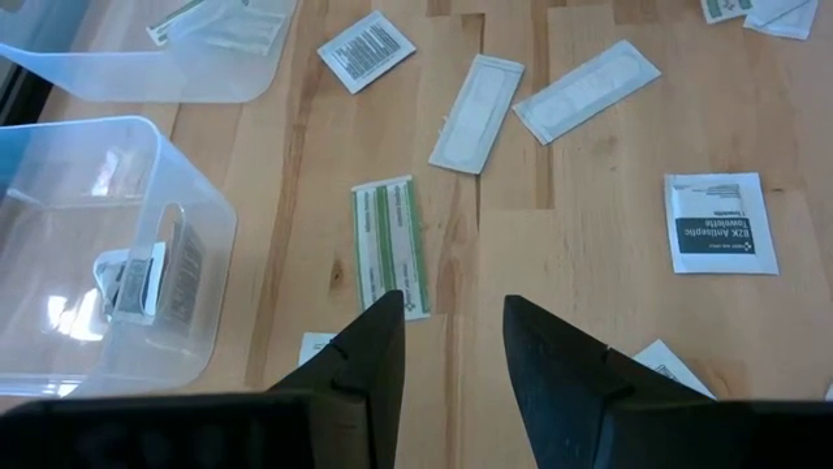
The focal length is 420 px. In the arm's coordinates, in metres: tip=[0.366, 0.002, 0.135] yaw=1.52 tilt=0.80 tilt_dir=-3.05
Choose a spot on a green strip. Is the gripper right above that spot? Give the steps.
Green strip: at (409, 184)
Going straight down, the gripper lands at: (475, 374)
Offset right in the image ≈ -0.035 m
Offset up in the image ≈ 0.114 m
Image right, in the arm's axes = (cos(yaw), sin(yaw)) = (cos(1.52), sin(1.52)) = (0.051, 0.999)
Image up, in the arm's axes = (-sin(yaw), cos(yaw)) = (-0.999, 0.051)
Move = offset right · image right + offset up · image up = -0.035 · (0.051, 0.999) + 0.114 · (-0.999, 0.051) = (-0.116, -0.029) m
New position = tip + move = (0.366, 0.002) + (-0.116, -0.029) = (0.250, -0.027) m
Distance to move = √((-0.116)² + (-0.029)²) = 0.120 m
Lined up (within 0.02 m)? 0.120 ≥ 0.02, so no
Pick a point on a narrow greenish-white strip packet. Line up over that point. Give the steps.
Narrow greenish-white strip packet: at (385, 214)
Going straight down, the gripper lands at: (475, 374)
Offset right in the image ≈ -0.049 m
Offset up in the image ≈ 0.096 m
Image right, in the arm's axes = (cos(yaw), sin(yaw)) = (cos(1.52), sin(1.52)) = (0.051, 0.999)
Image up, in the arm's axes = (-sin(yaw), cos(yaw)) = (-0.999, 0.051)
Move = offset right · image right + offset up · image up = -0.049 · (0.051, 0.999) + 0.096 · (-0.999, 0.051) = (-0.098, -0.044) m
New position = tip + move = (0.366, 0.002) + (-0.098, -0.044) = (0.268, -0.042) m
Distance to move = √((-0.098)² + (-0.044)²) = 0.107 m
Lined up before moving (within 0.02 m)? 0.107 ≥ 0.02, so no
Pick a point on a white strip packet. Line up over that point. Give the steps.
White strip packet: at (596, 85)
Going straight down, the gripper lands at: (475, 374)
Offset right in the image ≈ 0.087 m
Offset up in the image ≈ 0.174 m
Image right, in the arm's axes = (cos(yaw), sin(yaw)) = (cos(1.52), sin(1.52)) = (0.051, 0.999)
Image up, in the arm's axes = (-sin(yaw), cos(yaw)) = (-0.999, 0.051)
Move = offset right · image right + offset up · image up = 0.087 · (0.051, 0.999) + 0.174 · (-0.999, 0.051) = (-0.169, 0.096) m
New position = tip + move = (0.366, 0.002) + (-0.169, 0.096) = (0.197, 0.098) m
Distance to move = √((-0.169)² + 0.096²) = 0.194 m
Lined up before moving (within 0.02 m)? 0.194 ≥ 0.02, so no
